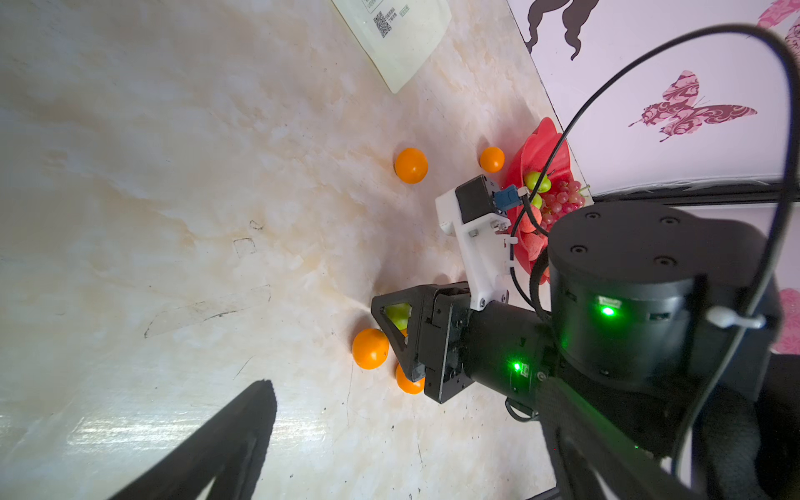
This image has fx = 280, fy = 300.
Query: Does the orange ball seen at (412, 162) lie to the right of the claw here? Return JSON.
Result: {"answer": true}
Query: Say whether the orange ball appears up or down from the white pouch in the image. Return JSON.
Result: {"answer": "down"}
